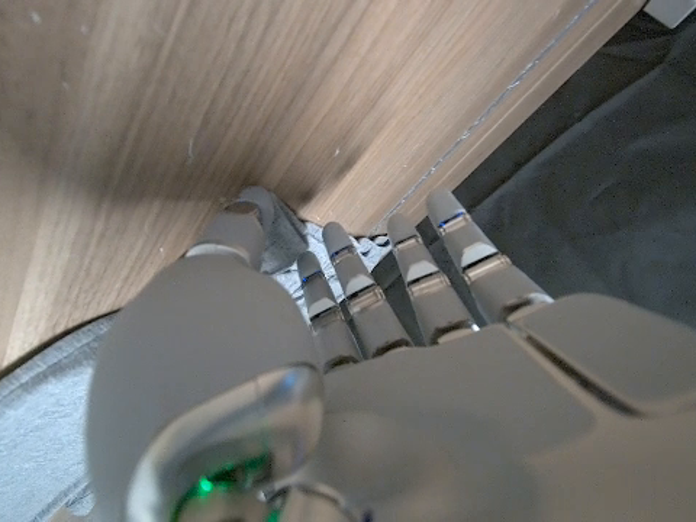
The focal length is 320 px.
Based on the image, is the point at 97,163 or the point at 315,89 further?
the point at 315,89

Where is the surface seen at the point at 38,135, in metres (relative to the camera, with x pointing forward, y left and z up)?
(0.067, 0.073, 0.027)

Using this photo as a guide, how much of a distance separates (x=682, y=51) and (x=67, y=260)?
2.302 ft

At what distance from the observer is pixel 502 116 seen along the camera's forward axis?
16.90 inches

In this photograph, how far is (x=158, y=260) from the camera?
135mm

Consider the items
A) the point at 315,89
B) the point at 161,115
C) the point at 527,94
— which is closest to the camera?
the point at 161,115

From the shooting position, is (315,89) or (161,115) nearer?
(161,115)

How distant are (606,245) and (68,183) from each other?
25.55 inches

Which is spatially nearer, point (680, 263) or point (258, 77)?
point (258, 77)

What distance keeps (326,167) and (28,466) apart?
0.272m

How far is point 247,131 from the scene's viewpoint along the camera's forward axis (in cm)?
11.7

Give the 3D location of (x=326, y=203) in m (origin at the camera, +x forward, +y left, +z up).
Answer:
(0.231, 0.017, 0.037)

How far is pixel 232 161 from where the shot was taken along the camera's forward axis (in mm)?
123

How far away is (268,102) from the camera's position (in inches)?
4.51

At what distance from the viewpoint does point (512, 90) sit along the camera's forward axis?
359 mm

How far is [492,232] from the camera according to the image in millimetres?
605

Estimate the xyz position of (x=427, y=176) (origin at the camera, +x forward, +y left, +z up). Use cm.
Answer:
(38.1, -8.5, 8.7)

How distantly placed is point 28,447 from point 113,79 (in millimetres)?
220

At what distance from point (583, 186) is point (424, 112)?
43.8 cm

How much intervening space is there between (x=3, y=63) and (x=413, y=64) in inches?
6.33

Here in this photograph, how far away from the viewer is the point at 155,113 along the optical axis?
85 millimetres

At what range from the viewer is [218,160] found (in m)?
0.117

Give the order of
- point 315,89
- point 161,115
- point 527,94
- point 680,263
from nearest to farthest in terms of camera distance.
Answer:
point 161,115
point 315,89
point 527,94
point 680,263
